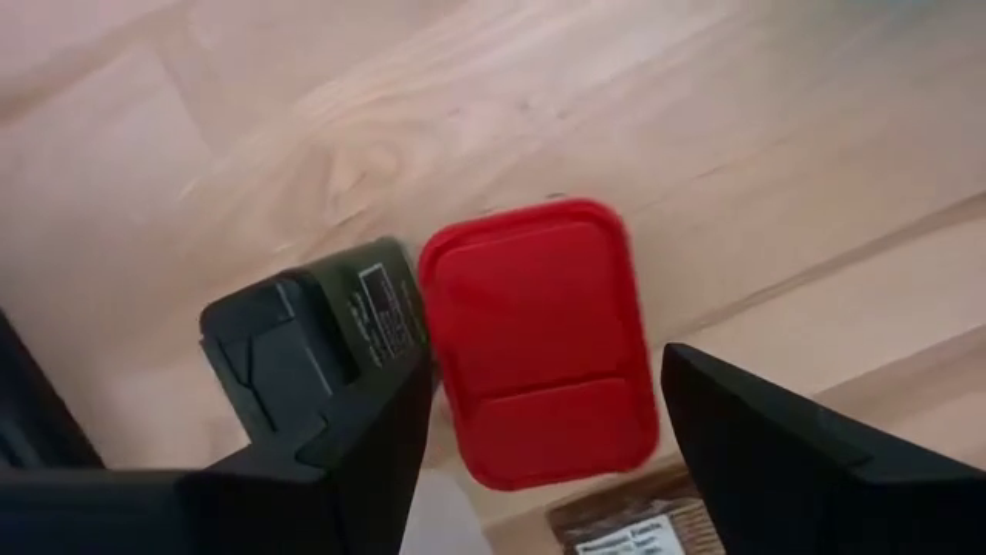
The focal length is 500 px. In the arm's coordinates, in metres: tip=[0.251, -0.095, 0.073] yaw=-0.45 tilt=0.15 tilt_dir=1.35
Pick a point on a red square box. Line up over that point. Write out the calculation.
Red square box: pixel (536, 333)
Going straight down, the gripper lands at: (542, 364)
Error right in the image ≈ -0.001 m
Error up in the image ≈ 0.007 m
Image right, in the arm's axes = (cos(yaw), sin(yaw)) = (cos(-0.45), sin(-0.45)) = (0.900, -0.435)
Image up, in the arm's axes = (-sin(yaw), cos(yaw)) = (0.435, 0.900)
Move = error right × image right + error up × image up = -0.001 × (0.900, -0.435) + 0.007 × (0.435, 0.900) = (0.002, 0.007) m
New position = tip + move = (0.251, -0.095) + (0.002, 0.007) = (0.253, -0.088) m
Distance to move = √(0.002² + 0.007²) = 0.007 m
Lined up before moving (within 0.02 m)? 0.007 < 0.02, so yes
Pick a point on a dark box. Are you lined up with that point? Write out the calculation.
Dark box: pixel (308, 333)
Going straight down, the gripper lands at: (542, 364)
Error right in the image ≈ -0.054 m
Error up in the image ≈ 0.005 m
Image right, in the arm's axes = (cos(yaw), sin(yaw)) = (cos(-0.45), sin(-0.45)) = (0.900, -0.435)
Image up, in the arm's axes = (-sin(yaw), cos(yaw)) = (0.435, 0.900)
Move = error right × image right + error up × image up = -0.054 × (0.900, -0.435) + 0.005 × (0.435, 0.900) = (-0.046, 0.028) m
New position = tip + move = (0.251, -0.095) + (-0.046, 0.028) = (0.205, -0.067) m
Distance to move = √((-0.046)² + 0.028²) = 0.054 m
Lined up (within 0.02 m)? 0.054 ≥ 0.02, so no
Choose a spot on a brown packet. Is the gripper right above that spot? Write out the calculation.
Brown packet: pixel (626, 523)
Going straight down, the gripper lands at: (542, 364)
Error right in the image ≈ 0.040 m
Error up in the image ≈ -0.098 m
Image right, in the arm's axes = (cos(yaw), sin(yaw)) = (cos(-0.45), sin(-0.45)) = (0.900, -0.435)
Image up, in the arm's axes = (-sin(yaw), cos(yaw)) = (0.435, 0.900)
Move = error right × image right + error up × image up = 0.040 × (0.900, -0.435) + (-0.098) × (0.435, 0.900) = (-0.007, -0.106) m
New position = tip + move = (0.251, -0.095) + (-0.007, -0.106) = (0.244, -0.201) m
Distance to move = √((-0.007)² + (-0.106)²) = 0.106 m
Lined up (within 0.02 m)? 0.106 ≥ 0.02, so no
